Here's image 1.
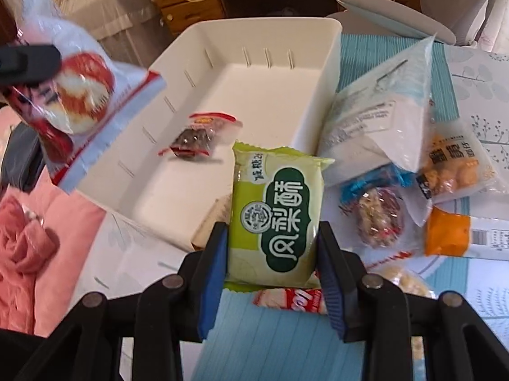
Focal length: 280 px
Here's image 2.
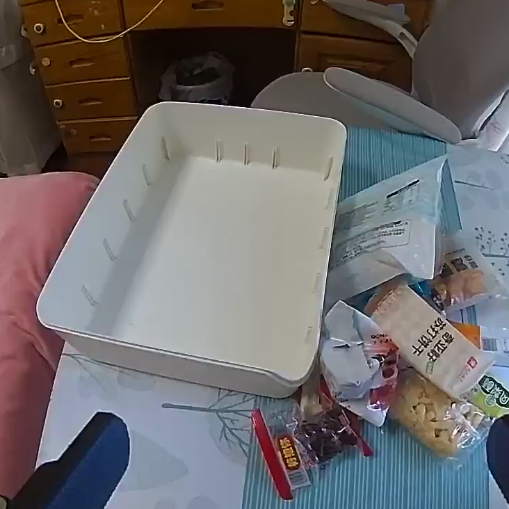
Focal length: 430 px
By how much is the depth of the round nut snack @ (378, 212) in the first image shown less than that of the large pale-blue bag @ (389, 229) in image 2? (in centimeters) 15.1 cm.
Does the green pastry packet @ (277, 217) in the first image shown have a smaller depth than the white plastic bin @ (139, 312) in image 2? Yes.
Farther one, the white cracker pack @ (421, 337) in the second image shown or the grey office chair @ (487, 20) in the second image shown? The grey office chair.
